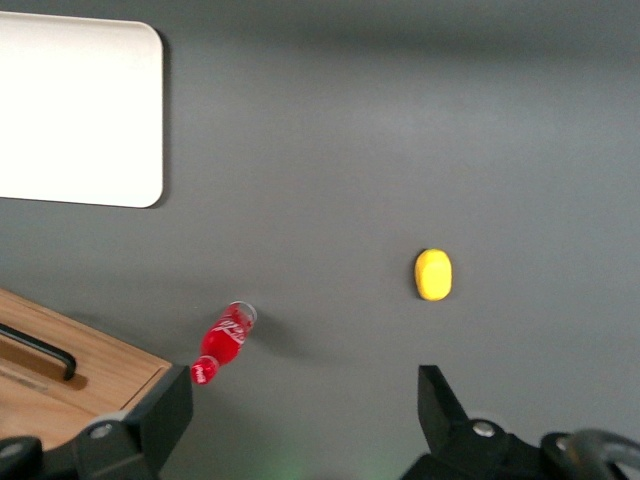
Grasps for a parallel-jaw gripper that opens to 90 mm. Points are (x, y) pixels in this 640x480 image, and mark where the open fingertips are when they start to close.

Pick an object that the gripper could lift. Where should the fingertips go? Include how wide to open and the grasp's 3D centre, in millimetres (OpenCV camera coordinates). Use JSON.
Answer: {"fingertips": [[407, 273], [452, 270]], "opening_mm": 70, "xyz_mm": [164, 50, 601]}

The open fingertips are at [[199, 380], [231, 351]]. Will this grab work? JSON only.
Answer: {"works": true}

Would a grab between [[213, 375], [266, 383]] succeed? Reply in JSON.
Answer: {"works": false, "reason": "finger_hits_object"}

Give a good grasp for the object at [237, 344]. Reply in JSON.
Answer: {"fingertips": [[185, 355], [238, 363]]}

